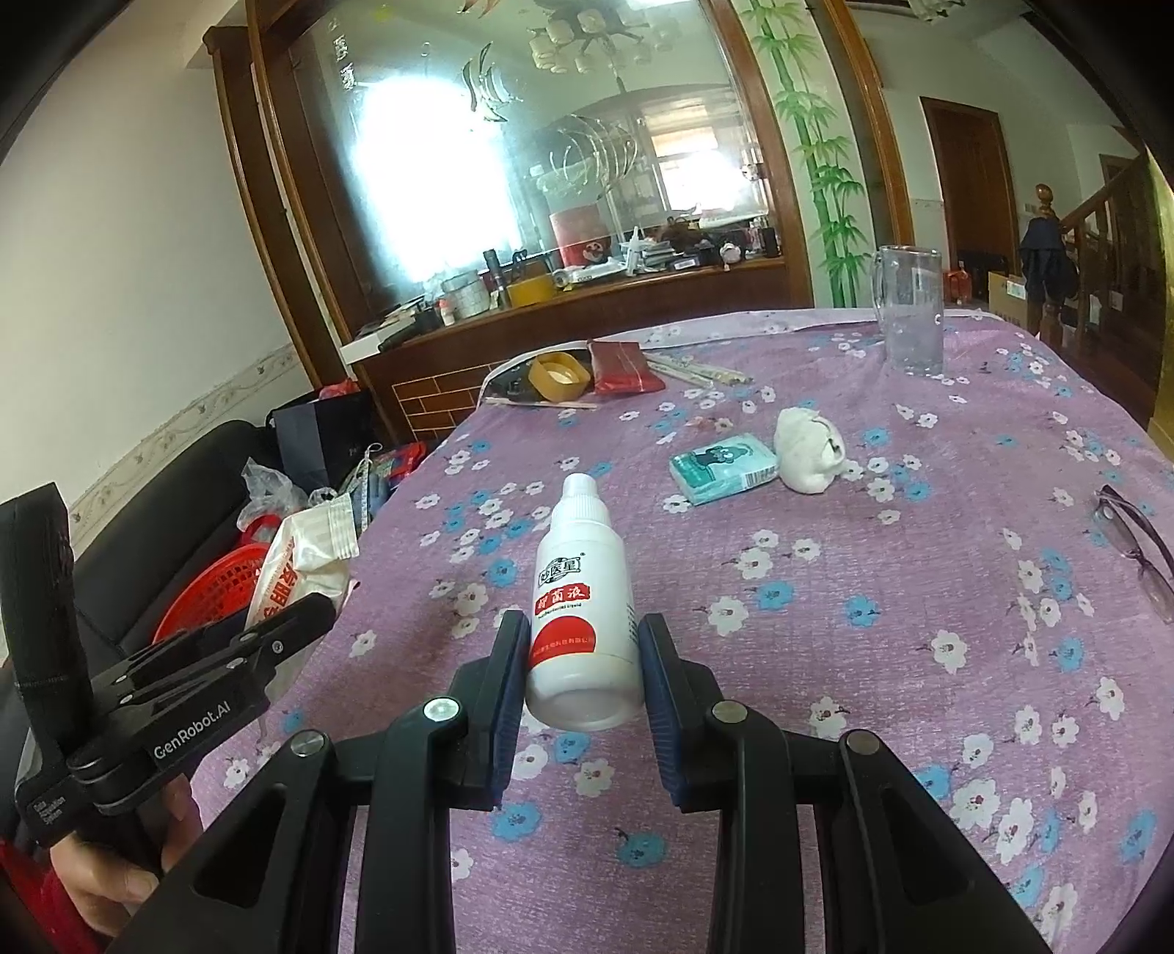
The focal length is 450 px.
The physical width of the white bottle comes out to 3 centimetres.
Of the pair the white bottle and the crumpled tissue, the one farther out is the crumpled tissue.
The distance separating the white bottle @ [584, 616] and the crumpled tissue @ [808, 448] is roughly 25 centimetres.
